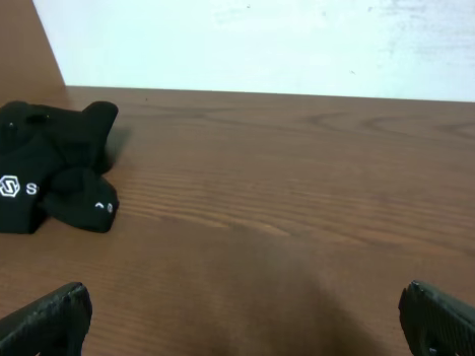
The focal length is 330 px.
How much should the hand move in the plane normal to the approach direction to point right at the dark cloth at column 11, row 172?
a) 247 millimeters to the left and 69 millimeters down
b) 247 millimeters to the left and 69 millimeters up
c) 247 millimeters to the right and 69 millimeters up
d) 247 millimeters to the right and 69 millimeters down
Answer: a
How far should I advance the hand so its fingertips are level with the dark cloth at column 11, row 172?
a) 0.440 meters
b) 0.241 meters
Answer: b
